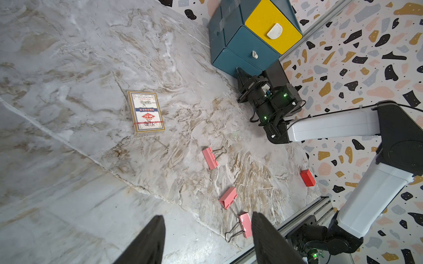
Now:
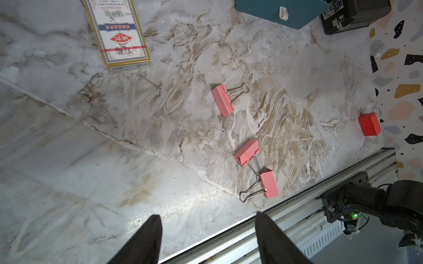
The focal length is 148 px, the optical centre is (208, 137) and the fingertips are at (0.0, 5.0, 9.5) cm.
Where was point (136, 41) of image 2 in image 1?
[157, 118]
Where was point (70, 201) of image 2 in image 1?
[87, 241]
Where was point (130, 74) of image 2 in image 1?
[148, 138]
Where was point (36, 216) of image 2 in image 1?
[54, 257]
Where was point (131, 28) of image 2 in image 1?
[155, 111]
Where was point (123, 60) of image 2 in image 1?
[148, 129]
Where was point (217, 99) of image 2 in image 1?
[206, 157]
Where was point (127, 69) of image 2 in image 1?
[147, 134]
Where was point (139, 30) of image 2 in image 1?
[160, 112]
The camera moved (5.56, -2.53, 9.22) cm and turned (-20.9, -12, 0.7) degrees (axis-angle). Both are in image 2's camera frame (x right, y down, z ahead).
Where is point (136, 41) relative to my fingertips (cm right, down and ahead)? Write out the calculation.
In image 1: (157, 118)
Lens distortion: small
Corrected for the turn = (157, 118) rotated by (20.9, 12, -0.7) degrees = (186, 61)
Shift in x = 186 − 136 = 50 px
Pixels from centre = 186 − 208 = -22 px
Depth = (focal length × move right − pixels from centre × move ahead) / shift = (148 × 5.56 − (-22) × 9.22) / 50 = (822.88 − (-202.84)) / 50 = 1025.72 / 50 = 20.5 cm
Right of the camera ≈ -10.1 cm
Down from the camera ≈ -12.4 cm
Offset = (right, down, depth) − fingertips = (-10.1, -12.4, 20.5) − (0.0, 5.0, 9.5) = (-10.1, -17.4, 11.0) cm
Is that point where the fingertips would close? no
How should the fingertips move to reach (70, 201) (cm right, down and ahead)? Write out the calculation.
In image 1: (87, 241)
Lens distortion: small
Corrected for the turn = (87, 241) rotated by (20.9, 12, -0.7) degrees = (145, 168)
Shift in x = 145 − 70 = 75 px
Pixels from centre = 145 − 208 = -63 px
Depth = (focal length × move right − pixels from centre × move ahead) / shift = (148 × 5.56 − (-63) × 9.22) / 75 = (822.88 − (-580.86)) / 75 = 1403.74 / 75 = 18.7 cm
Right of the camera ≈ -17.5 cm
Down from the camera ≈ 7.6 cm
Offset = (right, down, depth) − fingertips = (-17.5, 7.6, 18.7) − (0.0, 5.0, 9.5) = (-17.5, 2.6, 9.2) cm
Is that point where the fingertips would close? no
